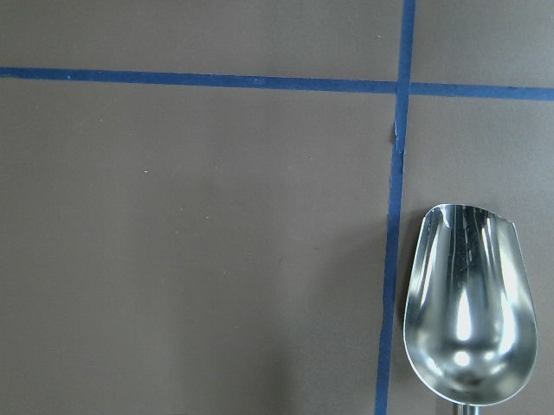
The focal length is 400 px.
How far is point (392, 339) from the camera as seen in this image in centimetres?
33.6

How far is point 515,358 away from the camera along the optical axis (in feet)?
1.00

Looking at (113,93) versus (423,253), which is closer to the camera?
(423,253)

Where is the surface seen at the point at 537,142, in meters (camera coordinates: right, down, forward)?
(0.210, -0.052, 0.324)

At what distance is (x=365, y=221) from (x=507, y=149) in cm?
12.9

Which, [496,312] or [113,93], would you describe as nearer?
[496,312]

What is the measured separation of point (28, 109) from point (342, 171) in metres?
0.28

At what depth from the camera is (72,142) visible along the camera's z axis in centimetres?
35.0

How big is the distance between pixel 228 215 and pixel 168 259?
0.07 m

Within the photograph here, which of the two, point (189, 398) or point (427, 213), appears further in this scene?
point (189, 398)

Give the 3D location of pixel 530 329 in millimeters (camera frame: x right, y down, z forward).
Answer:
(195, 96, 308)

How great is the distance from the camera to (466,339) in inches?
12.29

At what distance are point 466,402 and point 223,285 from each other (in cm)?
20.7

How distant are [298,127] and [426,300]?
17.5 cm

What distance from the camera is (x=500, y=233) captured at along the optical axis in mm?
317

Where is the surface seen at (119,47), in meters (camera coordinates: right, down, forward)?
(-0.137, -0.137, 0.345)

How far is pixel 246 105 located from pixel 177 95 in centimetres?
6.0

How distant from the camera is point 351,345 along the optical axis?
33.8 centimetres

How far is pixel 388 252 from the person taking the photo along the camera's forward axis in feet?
1.09

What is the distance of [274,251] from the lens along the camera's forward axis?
13.39 inches

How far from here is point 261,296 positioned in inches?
13.46
